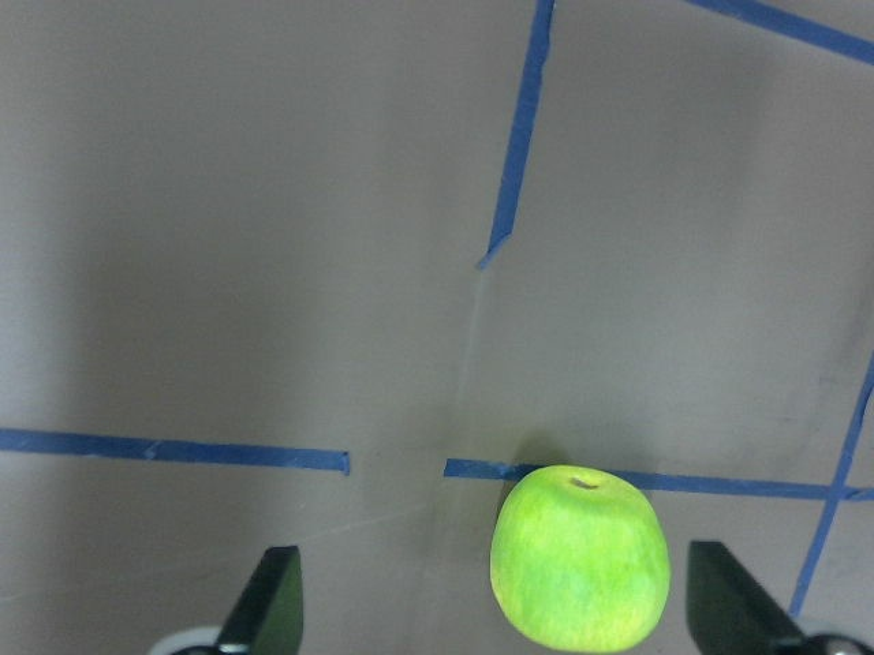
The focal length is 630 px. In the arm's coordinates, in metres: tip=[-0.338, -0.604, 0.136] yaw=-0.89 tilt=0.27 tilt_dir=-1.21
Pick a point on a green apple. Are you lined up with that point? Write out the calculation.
Green apple: at (581, 565)
Spot straight below the gripper: (391, 397)
Offset right in the picture ≈ 0.069 m
Offset up in the picture ≈ -0.064 m
Picture right, in the arm's axes = (cos(yaw), sin(yaw)) = (cos(-0.89), sin(-0.89)) = (0.629, -0.777)
Picture up, in the arm's axes = (-sin(yaw), cos(yaw)) = (0.777, 0.629)
Move = offset right × picture right + offset up × picture up = 0.069 × (0.629, -0.777) + (-0.064) × (0.777, 0.629) = (-0.006, -0.094) m
New position = tip + move = (-0.338, -0.604) + (-0.006, -0.094) = (-0.344, -0.698) m
Distance to move = √((-0.006)² + (-0.094)²) = 0.094 m
Lined up (within 0.02 m)? 0.094 ≥ 0.02, so no
